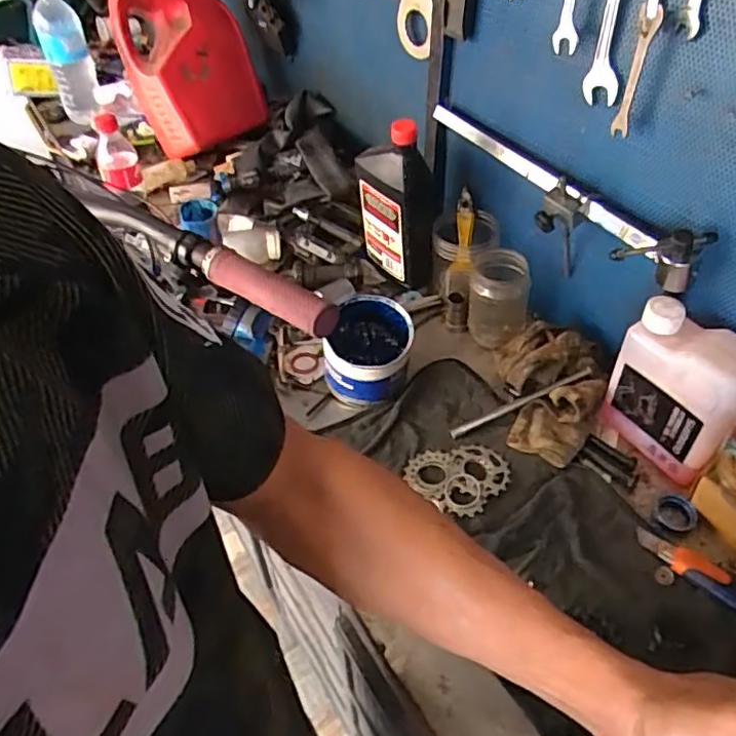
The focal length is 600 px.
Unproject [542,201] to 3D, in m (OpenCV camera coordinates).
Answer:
(0.200, -0.189, 0.654)

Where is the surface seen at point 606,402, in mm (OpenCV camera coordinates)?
(269, 38, 663)

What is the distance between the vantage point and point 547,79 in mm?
605

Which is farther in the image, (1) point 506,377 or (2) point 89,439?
(1) point 506,377

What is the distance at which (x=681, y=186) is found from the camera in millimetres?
523

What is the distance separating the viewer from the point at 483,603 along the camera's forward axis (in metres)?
0.388

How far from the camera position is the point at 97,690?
0.774ft

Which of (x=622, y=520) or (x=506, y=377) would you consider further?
(x=506, y=377)

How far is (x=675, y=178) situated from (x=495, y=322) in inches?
11.02

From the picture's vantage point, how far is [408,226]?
2.508 ft

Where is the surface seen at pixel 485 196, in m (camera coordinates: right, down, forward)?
(0.156, -0.227, 0.765)

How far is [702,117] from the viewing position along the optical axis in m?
0.485

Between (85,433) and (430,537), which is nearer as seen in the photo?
(85,433)

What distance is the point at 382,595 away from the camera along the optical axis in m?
0.403

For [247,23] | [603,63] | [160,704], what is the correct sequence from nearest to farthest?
[160,704], [603,63], [247,23]

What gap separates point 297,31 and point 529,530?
0.891m

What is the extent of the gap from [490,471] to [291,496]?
320 mm

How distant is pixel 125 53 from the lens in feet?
3.286

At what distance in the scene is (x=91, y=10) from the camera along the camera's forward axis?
1.477 metres

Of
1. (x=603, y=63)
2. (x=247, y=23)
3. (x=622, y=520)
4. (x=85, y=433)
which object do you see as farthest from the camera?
(x=247, y=23)

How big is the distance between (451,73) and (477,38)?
2.09 inches

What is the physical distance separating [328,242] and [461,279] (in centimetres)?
21.2

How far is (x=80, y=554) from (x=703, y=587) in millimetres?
539
